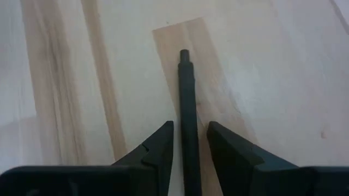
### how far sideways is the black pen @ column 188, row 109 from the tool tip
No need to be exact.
left by 3 mm

